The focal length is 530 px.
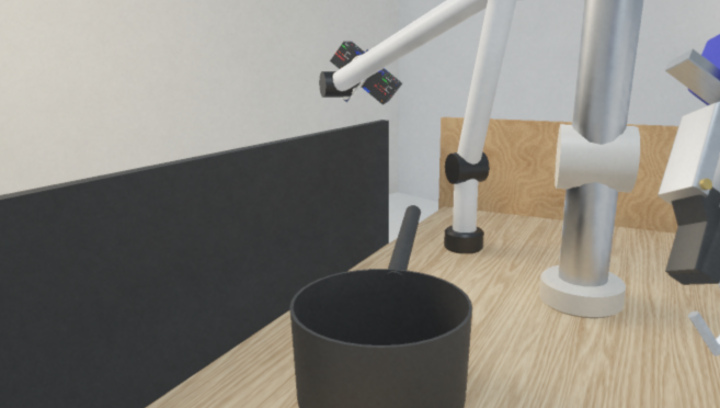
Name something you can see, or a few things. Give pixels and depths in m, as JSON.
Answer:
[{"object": "box", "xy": [375, 83], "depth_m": 1.299}, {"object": "pot", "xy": [381, 376], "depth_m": 0.425}]

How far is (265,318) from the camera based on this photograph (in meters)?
0.905

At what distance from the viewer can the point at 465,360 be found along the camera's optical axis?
18.51 inches

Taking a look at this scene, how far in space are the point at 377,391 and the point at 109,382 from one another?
1.260 ft

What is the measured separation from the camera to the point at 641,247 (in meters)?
0.921

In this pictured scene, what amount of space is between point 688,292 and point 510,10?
1.544 feet

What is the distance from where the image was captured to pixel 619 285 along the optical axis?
0.674 m

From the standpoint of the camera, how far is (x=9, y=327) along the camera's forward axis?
53.4 centimetres

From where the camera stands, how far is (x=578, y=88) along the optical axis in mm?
630

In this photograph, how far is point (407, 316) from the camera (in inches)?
23.00

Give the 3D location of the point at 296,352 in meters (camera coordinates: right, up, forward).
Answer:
(-0.056, -0.133, 0.476)

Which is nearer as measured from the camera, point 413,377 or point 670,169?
point 670,169

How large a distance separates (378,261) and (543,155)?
44.7cm

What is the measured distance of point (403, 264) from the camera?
59.3cm

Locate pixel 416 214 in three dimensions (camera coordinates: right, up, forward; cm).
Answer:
(7.7, -1.4, 70.7)

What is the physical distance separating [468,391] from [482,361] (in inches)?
2.35
